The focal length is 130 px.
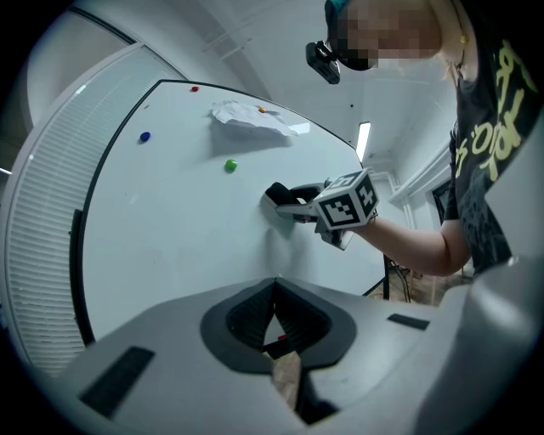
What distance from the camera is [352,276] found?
39.5cm

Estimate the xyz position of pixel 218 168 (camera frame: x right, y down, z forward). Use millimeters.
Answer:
(-129, -122, 286)

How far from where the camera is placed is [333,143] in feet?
1.982

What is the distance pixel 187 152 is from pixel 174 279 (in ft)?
0.925

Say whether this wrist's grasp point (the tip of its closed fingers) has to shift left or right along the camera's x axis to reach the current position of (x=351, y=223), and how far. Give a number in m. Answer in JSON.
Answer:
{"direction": "right", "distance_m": 0.114}

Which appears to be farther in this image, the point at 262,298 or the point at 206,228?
the point at 206,228

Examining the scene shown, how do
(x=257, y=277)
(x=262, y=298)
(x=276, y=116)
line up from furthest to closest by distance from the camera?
(x=276, y=116) > (x=257, y=277) > (x=262, y=298)

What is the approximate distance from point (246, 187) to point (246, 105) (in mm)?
312

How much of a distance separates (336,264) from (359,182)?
308mm

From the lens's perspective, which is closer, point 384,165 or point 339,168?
point 339,168

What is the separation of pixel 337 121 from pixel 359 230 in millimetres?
3014

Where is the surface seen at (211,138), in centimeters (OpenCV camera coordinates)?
(-16.4, -21.6, 29.3)

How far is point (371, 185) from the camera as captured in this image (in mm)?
163

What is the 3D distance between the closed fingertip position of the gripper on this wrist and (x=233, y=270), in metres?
0.170

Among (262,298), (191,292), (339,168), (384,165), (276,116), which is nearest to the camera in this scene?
(262,298)

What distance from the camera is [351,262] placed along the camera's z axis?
1.343 feet

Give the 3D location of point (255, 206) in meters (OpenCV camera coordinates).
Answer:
(-0.041, -0.032, 0.306)

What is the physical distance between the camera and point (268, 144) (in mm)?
380

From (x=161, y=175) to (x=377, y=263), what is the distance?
0.859 meters

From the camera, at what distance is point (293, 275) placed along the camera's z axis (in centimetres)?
30.2

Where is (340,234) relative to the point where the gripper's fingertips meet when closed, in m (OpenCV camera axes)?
(0.135, -0.020, 0.141)

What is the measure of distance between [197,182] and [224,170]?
0.072 meters

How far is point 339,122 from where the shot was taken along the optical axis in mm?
2133

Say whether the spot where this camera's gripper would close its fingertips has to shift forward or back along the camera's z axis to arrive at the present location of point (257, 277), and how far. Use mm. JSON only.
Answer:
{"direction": "forward", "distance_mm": 153}

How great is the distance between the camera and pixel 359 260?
0.434 meters

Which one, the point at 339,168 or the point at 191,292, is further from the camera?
the point at 339,168

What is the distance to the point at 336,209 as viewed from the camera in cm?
18.3
